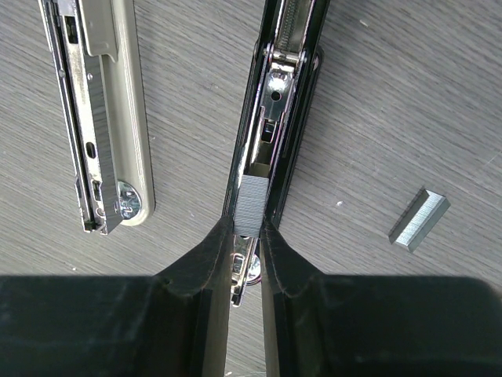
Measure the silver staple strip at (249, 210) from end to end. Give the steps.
Real size: about 2.7 cm
Opposite edges: (245, 236), (255, 176)
Apparent size = sqrt((255 - 245)^2 + (236 - 176)^2) = 61 px
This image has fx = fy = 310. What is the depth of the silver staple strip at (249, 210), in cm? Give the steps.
Distance = focal length * real size / apparent size = 310 * 2.7 / 61 = 13.7 cm
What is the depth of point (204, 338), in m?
0.058
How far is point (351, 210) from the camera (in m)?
0.176
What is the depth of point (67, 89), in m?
0.143
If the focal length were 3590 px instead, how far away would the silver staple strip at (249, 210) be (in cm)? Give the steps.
Distance = focal length * real size / apparent size = 3590 * 2.7 / 61 = 158.9 cm
